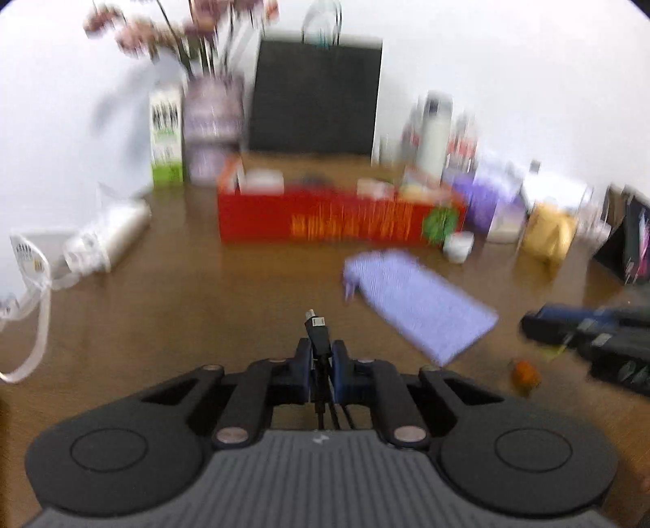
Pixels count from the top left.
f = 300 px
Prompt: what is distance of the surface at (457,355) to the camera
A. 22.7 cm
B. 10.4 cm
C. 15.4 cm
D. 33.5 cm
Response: A. 22.7 cm

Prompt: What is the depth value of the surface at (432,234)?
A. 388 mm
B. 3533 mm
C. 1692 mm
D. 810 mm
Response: A. 388 mm

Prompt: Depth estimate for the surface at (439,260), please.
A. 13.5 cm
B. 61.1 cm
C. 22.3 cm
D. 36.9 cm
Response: D. 36.9 cm

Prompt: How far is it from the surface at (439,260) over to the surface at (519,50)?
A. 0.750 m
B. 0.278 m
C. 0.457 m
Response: A. 0.750 m

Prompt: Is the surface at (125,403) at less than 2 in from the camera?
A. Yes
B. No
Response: B. No

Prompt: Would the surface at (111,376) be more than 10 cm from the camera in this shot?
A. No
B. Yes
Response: B. Yes

